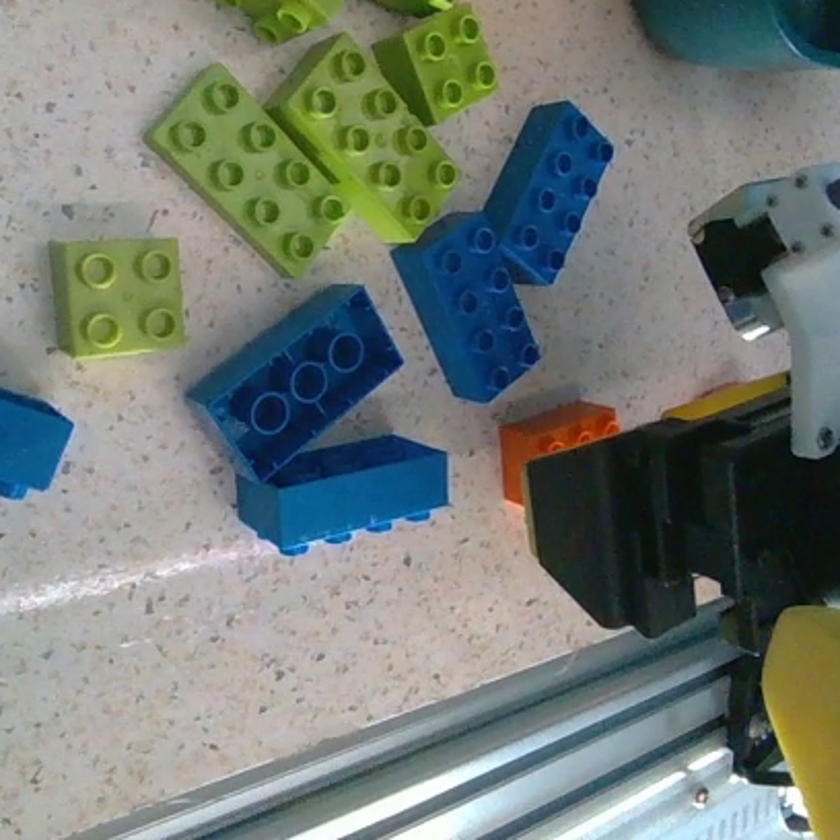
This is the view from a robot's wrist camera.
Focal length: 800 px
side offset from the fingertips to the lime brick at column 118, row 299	Left by 7 centimeters.
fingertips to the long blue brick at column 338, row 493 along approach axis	13 centimeters.
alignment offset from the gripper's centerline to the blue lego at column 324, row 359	You'd move 1 centimeter to the left and 5 centimeters down.
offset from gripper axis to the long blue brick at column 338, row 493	Left by 1 centimeter and down by 8 centimeters.
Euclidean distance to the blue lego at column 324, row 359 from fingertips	17 centimeters.
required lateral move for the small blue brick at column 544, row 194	Right.
